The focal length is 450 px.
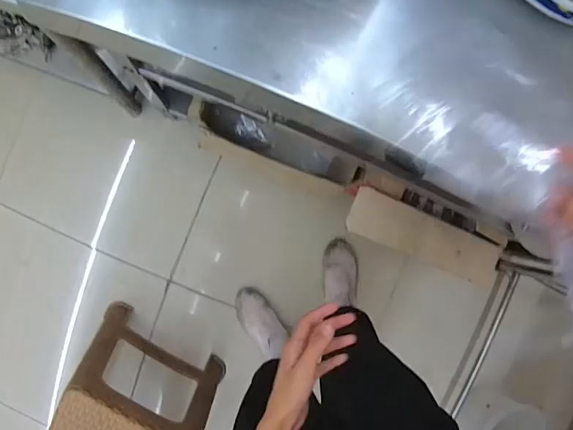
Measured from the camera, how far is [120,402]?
762 mm

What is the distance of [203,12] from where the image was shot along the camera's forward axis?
0.357 meters

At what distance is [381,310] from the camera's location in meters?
1.237

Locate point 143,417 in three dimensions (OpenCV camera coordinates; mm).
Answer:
(-284, 382, 767)

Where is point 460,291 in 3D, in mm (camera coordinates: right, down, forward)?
(481, 211, 1166)

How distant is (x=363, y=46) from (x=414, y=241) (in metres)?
0.584

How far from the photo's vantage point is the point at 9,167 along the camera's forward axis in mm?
1157

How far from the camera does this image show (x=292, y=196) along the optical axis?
128.7cm

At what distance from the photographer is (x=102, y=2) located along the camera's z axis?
341 mm

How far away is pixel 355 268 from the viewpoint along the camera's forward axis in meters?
1.206

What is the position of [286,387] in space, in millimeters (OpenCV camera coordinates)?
(-2, 167, 413)

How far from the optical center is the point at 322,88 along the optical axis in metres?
0.381

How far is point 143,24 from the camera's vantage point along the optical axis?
34.5 centimetres
